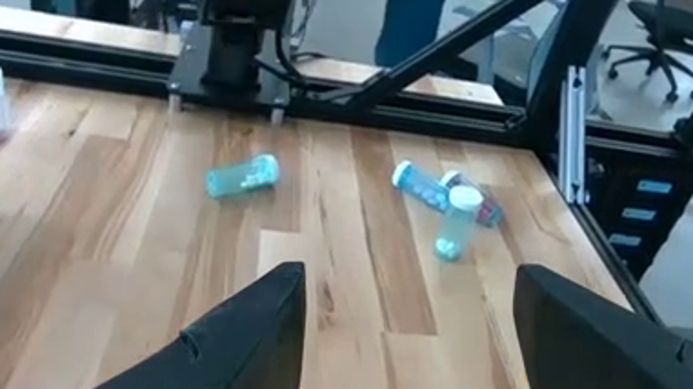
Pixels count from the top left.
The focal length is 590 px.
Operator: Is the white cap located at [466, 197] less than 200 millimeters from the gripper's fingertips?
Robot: No
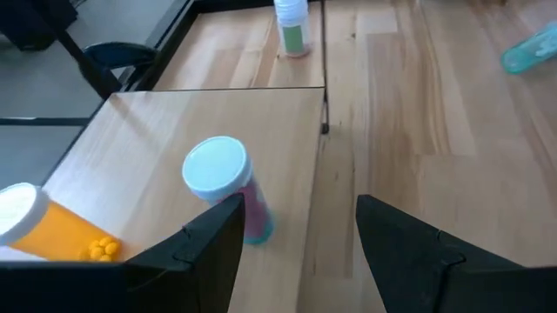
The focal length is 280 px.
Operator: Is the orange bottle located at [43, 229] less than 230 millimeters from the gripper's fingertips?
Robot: Yes
